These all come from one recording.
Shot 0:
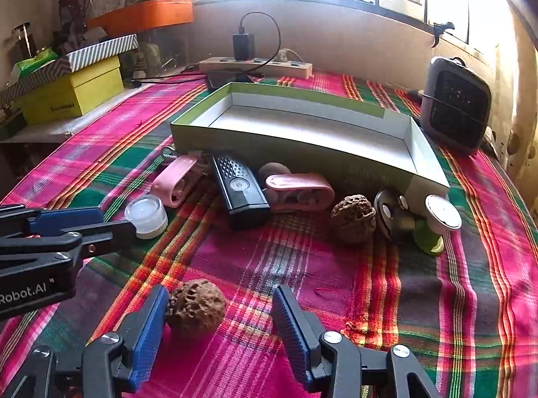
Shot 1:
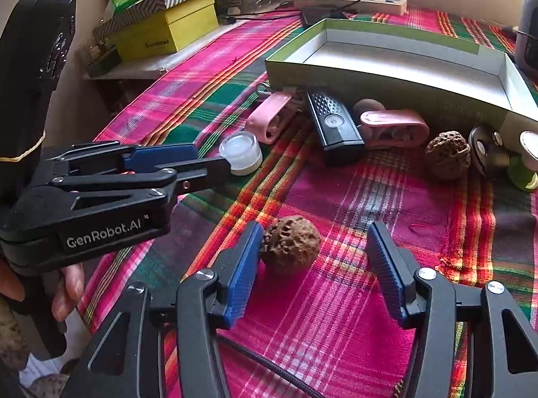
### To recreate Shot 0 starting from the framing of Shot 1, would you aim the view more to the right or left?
right

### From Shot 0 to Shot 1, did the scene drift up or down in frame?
up

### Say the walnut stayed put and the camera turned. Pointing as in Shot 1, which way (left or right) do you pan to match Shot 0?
right

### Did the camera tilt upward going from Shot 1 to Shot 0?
yes

